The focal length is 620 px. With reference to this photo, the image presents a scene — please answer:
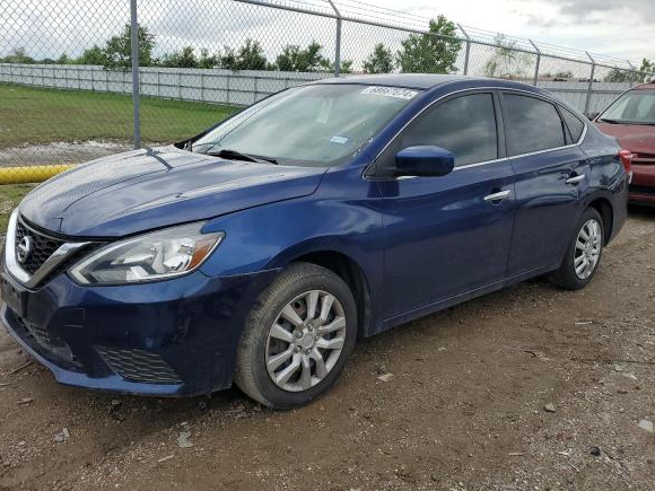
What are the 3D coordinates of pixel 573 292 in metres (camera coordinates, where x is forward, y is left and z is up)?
(5.09, -2.01, -0.39)

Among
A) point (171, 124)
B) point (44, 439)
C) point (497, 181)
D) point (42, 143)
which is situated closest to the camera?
point (44, 439)

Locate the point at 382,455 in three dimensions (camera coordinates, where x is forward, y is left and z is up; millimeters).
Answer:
(2759, -244, -935)

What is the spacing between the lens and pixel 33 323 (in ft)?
9.04

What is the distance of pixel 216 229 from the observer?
2685 millimetres

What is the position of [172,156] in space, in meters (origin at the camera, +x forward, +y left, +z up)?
(3.74, 0.94, 0.54)

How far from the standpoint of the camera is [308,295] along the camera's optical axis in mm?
2980

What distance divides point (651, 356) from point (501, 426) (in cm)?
152

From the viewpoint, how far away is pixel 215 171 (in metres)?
3.25

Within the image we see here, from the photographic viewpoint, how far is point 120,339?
2.57 metres

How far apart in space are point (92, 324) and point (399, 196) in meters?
1.68

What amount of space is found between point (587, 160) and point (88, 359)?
12.8ft

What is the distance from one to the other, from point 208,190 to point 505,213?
202 centimetres

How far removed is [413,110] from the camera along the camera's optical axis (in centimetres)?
359

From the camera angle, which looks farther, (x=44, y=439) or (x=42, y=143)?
(x=42, y=143)

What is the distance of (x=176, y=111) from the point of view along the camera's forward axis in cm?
2423

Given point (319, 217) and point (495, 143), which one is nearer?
point (319, 217)

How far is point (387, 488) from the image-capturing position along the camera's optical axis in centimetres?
254

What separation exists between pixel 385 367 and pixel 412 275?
0.58 meters

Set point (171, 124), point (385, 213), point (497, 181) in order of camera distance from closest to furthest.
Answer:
1. point (385, 213)
2. point (497, 181)
3. point (171, 124)

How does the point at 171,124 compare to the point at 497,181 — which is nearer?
the point at 497,181

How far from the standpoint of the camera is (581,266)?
504 centimetres

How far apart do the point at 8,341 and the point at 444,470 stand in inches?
104
